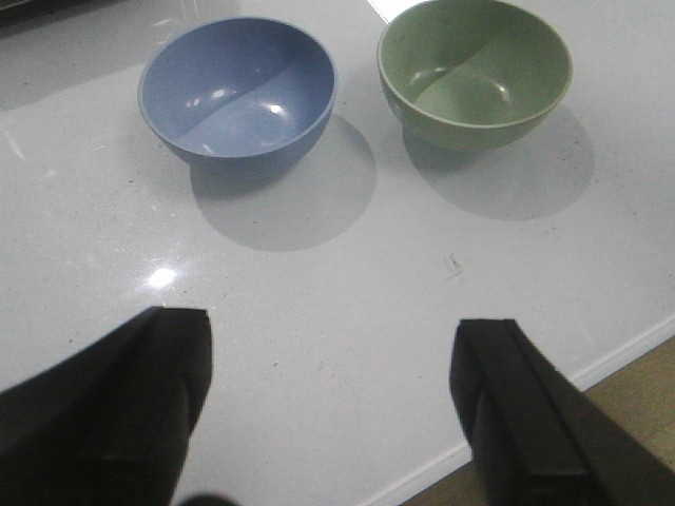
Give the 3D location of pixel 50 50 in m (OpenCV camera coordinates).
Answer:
(-0.254, -0.158, 0.459)

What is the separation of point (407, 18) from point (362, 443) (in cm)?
29.7

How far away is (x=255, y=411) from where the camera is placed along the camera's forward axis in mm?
297

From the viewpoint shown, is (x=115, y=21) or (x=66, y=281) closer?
(x=66, y=281)

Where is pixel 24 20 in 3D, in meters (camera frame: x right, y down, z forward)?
(-0.285, -0.190, 0.473)

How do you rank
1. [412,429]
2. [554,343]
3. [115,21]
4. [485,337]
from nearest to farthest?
[485,337] < [412,429] < [554,343] < [115,21]

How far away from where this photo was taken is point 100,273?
34.4cm

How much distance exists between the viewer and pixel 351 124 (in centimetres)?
41.0

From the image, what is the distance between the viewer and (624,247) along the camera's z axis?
0.349m

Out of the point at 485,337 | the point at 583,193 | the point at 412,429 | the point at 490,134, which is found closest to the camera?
the point at 485,337

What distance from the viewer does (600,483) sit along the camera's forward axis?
0.067 meters

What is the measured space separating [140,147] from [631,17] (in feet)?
1.453

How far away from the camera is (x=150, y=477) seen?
0.076 m

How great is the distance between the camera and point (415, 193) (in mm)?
375

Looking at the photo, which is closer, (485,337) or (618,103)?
(485,337)

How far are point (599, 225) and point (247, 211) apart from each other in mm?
245

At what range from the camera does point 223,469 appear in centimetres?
28.1

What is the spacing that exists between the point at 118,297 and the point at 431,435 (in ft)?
0.692

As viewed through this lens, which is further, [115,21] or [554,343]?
[115,21]

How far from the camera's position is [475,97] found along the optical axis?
41.6 cm

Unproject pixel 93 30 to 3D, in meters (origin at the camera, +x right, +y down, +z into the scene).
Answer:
(-0.222, -0.181, 0.473)

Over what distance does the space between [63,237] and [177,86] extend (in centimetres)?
13.5

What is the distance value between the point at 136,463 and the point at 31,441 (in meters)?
0.014
